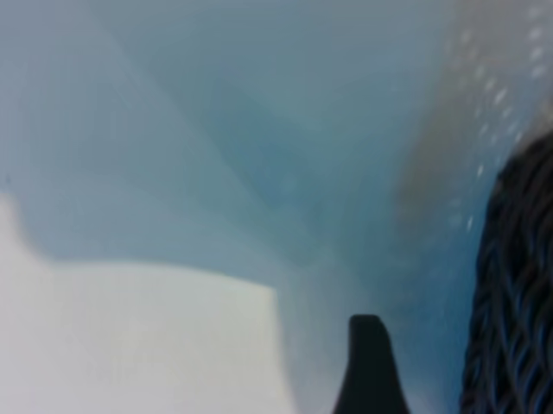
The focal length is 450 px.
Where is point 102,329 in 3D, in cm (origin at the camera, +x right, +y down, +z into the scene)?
(-4.4, 3.3, 11.0)

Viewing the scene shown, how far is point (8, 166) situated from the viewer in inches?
3.43

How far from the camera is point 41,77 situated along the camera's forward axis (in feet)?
0.27

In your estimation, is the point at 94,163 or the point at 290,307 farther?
the point at 290,307

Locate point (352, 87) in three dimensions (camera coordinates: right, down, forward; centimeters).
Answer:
(1.6, -2.4, 10.1)

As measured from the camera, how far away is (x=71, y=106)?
8.6cm

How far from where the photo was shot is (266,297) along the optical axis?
12.2 centimetres

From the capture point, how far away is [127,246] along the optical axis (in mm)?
102

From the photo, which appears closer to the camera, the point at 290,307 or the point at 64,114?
the point at 64,114

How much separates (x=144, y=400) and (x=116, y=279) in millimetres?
44

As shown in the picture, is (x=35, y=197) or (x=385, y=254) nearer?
(x=35, y=197)

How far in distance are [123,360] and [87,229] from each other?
0.132 ft

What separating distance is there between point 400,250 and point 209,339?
2.36 inches

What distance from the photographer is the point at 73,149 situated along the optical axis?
0.09 metres

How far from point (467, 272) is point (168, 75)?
0.11 meters

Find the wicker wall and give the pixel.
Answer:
(519, 285)

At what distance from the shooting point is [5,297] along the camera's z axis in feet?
0.33

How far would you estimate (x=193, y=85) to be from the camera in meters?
0.09
